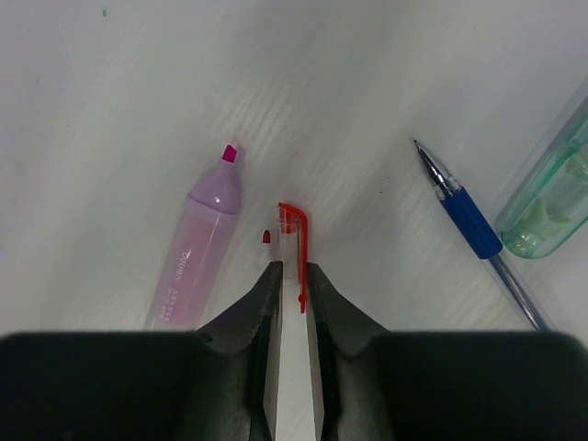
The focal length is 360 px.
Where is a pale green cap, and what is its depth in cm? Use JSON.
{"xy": [552, 197], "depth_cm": 13.1}
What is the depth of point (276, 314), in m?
0.12
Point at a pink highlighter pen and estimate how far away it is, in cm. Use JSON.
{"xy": [197, 253], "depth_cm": 15.6}
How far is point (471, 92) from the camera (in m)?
0.13
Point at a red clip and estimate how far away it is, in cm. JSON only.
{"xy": [294, 233], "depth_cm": 15.6}
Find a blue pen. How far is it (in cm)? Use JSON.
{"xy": [468, 220], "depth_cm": 13.9}
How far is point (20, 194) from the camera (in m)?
0.17
